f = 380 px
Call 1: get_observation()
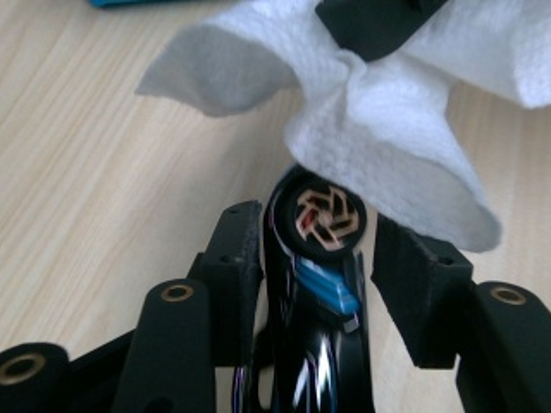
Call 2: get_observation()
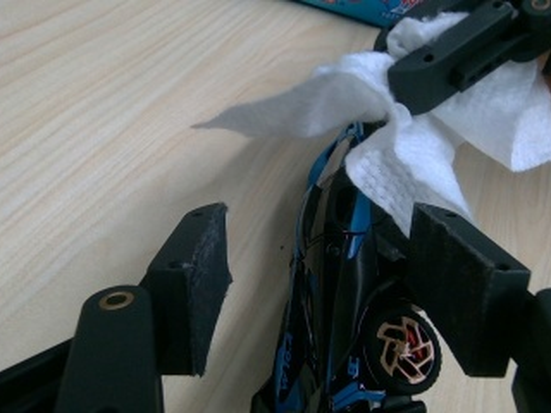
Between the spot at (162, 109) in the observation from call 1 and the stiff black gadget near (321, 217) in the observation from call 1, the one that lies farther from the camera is the spot at (162, 109) in the observation from call 1.
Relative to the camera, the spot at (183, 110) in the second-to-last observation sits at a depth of 19 cm.
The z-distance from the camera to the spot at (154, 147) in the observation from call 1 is 18 cm.
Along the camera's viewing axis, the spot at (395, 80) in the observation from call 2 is 11 cm out.
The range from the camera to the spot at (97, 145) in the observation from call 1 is 18 cm.
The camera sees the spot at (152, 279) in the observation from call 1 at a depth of 16 cm.
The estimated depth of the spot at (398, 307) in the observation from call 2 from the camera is 10 cm.
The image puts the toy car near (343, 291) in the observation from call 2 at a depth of 10 cm.
